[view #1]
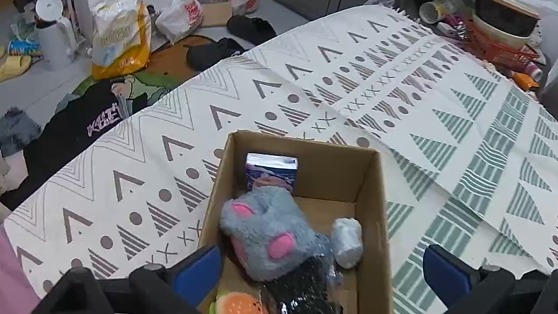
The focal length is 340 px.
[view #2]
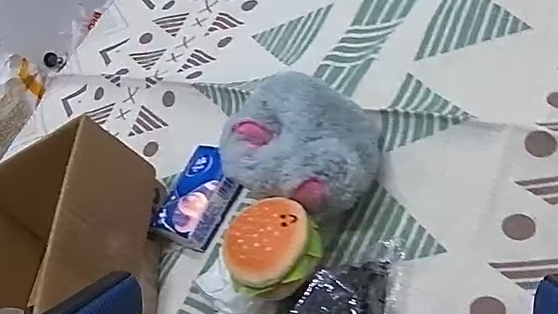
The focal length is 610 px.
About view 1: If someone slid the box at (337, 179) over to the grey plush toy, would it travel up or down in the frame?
Down.

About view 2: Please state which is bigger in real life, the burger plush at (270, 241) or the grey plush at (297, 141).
The grey plush.

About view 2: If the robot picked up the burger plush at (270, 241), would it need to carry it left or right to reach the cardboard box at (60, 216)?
Left.

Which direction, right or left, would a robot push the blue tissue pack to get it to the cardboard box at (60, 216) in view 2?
Left.

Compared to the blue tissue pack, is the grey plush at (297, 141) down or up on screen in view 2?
Up.

